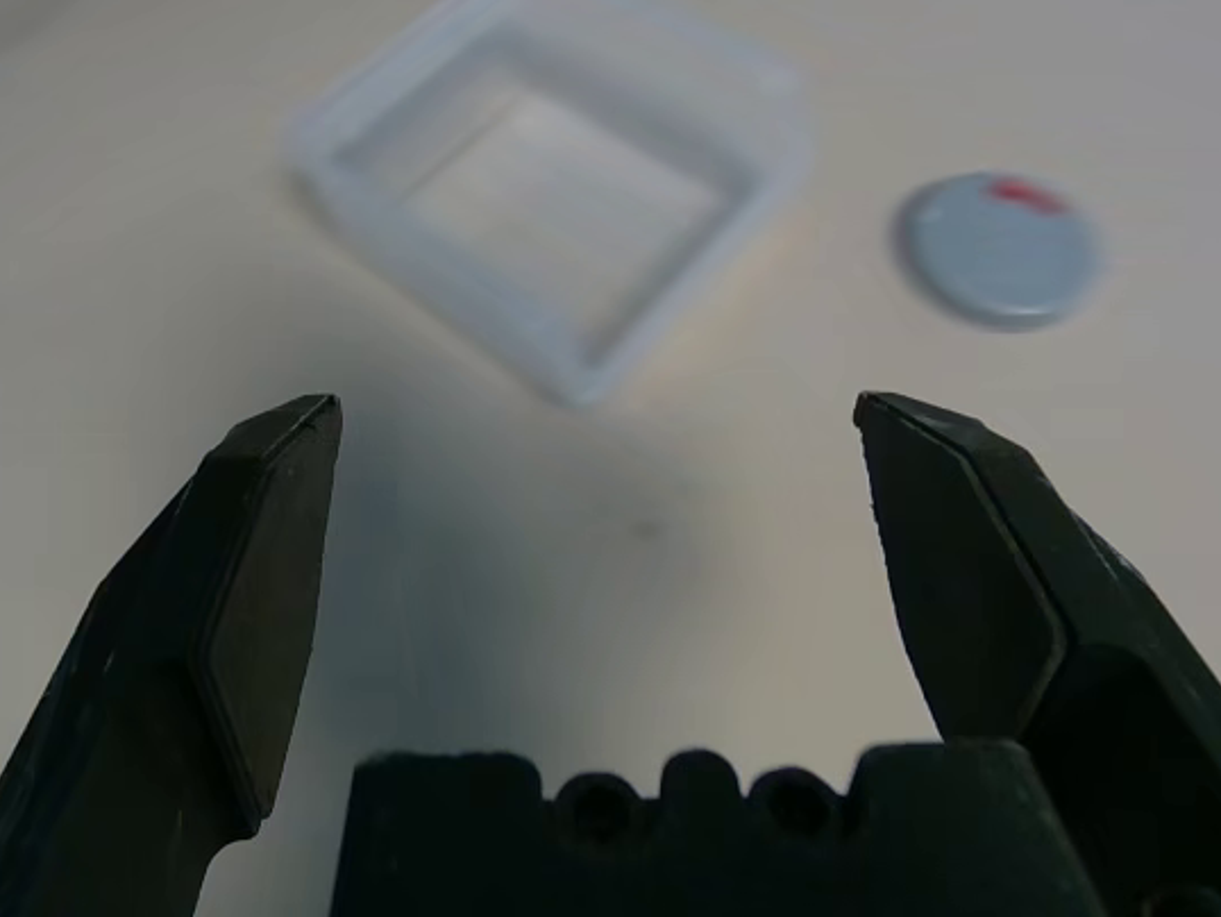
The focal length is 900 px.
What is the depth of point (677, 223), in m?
0.262
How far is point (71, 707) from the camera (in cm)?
7.2
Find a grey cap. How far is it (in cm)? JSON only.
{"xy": [992, 241], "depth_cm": 24.9}
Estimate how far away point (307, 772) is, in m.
0.196
